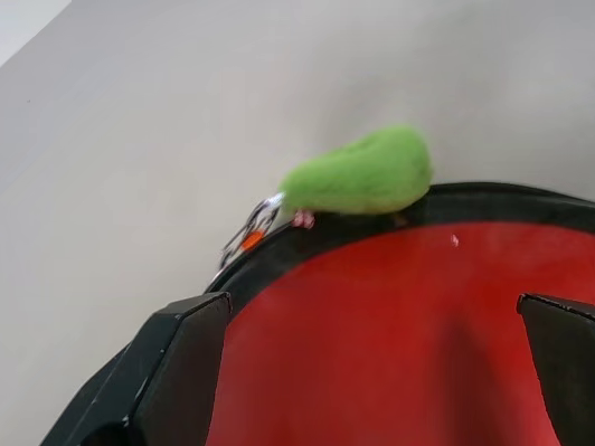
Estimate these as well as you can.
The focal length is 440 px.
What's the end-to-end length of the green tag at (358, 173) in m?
Based on the photo, the length of the green tag at (358, 173) is estimated at 0.061 m.
